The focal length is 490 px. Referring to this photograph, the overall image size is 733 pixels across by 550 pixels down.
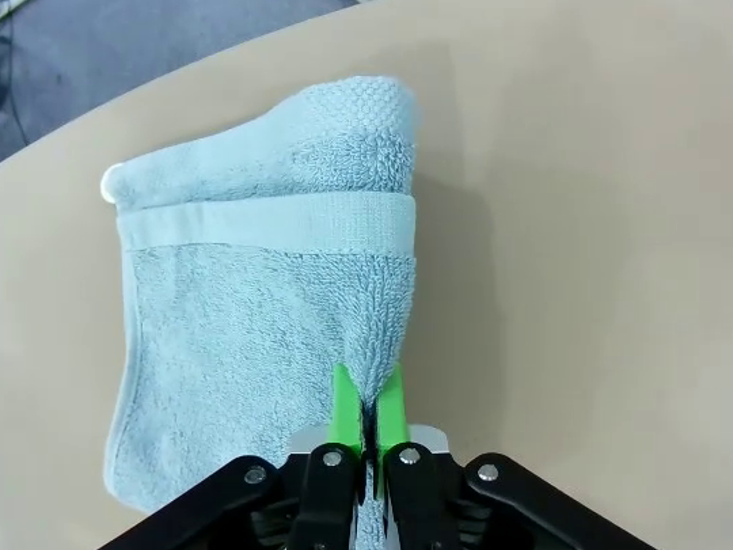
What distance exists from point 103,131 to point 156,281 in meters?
0.111

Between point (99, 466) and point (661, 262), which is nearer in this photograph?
point (661, 262)

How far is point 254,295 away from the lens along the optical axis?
0.184m

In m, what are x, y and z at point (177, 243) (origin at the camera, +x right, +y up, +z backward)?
(-0.082, 0.013, -0.203)

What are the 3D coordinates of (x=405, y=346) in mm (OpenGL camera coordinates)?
(17, -32, -216)

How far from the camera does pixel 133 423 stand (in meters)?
0.208

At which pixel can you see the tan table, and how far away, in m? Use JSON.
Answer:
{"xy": [596, 205], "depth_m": 0.195}

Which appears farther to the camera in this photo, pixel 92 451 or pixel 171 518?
pixel 92 451

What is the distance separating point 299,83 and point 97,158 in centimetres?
12.9

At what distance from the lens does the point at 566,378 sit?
0.200m

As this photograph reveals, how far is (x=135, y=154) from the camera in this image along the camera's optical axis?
0.798ft

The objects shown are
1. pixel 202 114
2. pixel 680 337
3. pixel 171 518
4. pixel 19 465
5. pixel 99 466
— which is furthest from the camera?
pixel 19 465

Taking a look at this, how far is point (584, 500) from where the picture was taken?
0.200m

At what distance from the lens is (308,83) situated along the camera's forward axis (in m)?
0.220

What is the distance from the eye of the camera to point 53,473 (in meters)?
0.270

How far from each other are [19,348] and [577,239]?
338 millimetres

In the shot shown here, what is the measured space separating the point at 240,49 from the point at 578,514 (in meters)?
0.240

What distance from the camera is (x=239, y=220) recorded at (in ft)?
0.610
